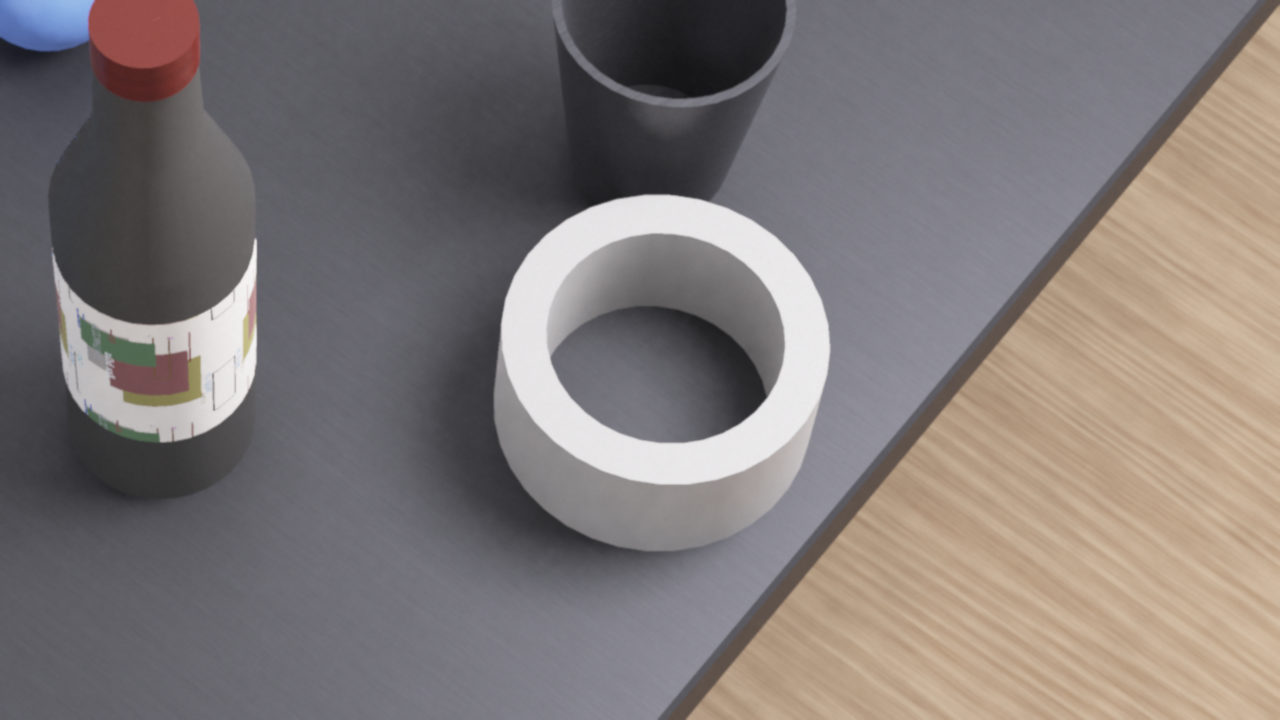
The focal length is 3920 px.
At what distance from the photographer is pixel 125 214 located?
1.111 meters

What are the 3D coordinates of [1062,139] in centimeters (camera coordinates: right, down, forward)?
(14.5, -7.6, 134.2)

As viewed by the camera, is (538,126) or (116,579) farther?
(538,126)

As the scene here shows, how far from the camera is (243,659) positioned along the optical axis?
1.225 m

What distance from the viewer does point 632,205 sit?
49.58 inches

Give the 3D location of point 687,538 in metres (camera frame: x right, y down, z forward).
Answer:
(0.015, 0.057, 1.249)

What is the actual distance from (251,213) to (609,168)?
17.7 cm

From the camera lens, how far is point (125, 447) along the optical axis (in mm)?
1220

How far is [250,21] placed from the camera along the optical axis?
133.7cm

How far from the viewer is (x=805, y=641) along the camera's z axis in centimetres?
201.8

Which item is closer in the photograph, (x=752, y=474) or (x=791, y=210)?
(x=752, y=474)

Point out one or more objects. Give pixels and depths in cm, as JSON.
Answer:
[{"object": "cup", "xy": [664, 63], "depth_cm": 132.5}, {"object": "bottle", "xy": [154, 263], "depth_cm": 112.2}]

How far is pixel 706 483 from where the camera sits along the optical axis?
1.216 meters

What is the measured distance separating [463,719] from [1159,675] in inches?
34.18

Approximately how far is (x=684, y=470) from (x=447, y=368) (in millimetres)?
105

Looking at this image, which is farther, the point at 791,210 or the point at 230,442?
the point at 791,210

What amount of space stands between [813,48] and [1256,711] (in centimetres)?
77.3

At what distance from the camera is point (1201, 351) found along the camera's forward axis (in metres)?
2.120
